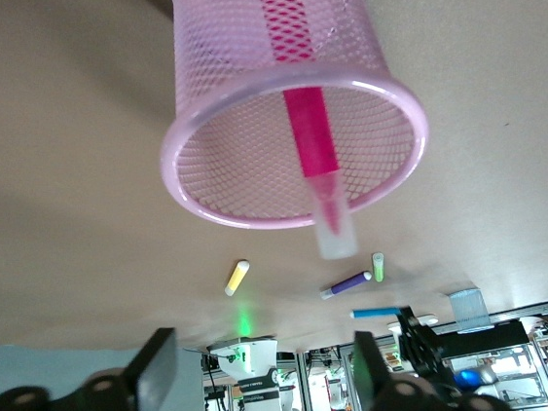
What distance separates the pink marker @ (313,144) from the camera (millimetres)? 132 millimetres
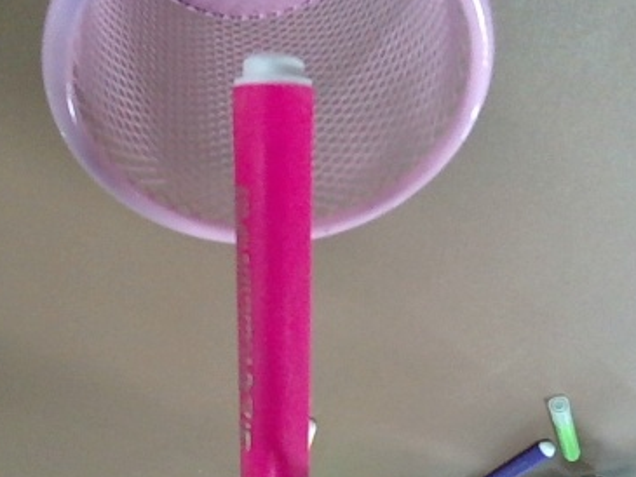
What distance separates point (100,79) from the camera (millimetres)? 158 millimetres
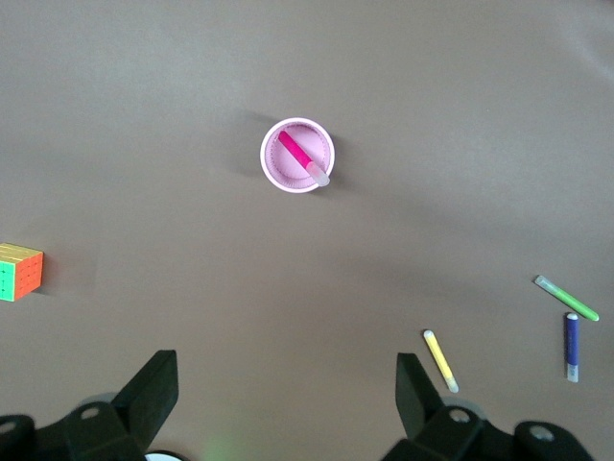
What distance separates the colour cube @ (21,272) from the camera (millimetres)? 541 millimetres
